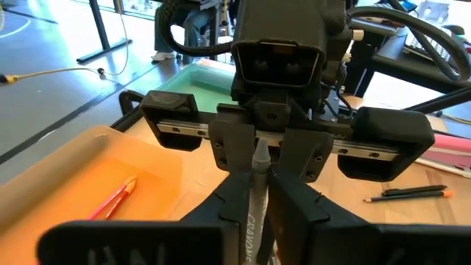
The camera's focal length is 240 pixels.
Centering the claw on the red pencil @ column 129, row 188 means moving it one hundred ninety millimetres to the left and one hundred sixty-two millimetres down.
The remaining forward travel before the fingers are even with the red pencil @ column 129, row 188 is two hundred forty-four millimetres.
